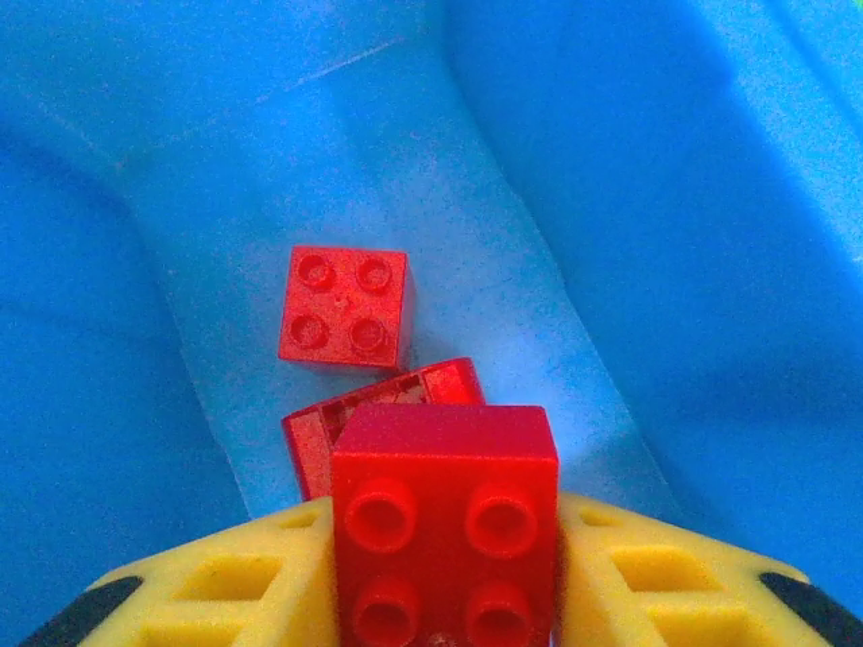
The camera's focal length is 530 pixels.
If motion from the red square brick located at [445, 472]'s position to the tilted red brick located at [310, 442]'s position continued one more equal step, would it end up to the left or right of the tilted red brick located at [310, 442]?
Left
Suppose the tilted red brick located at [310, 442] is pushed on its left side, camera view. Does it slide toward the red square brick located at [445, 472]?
Yes
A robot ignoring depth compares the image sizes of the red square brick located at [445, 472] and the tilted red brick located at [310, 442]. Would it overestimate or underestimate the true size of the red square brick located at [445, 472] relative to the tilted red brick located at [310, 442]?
Overestimate
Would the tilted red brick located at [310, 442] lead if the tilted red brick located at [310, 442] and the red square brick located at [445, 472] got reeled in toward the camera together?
No
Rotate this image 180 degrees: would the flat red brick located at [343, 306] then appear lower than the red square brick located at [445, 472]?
Yes
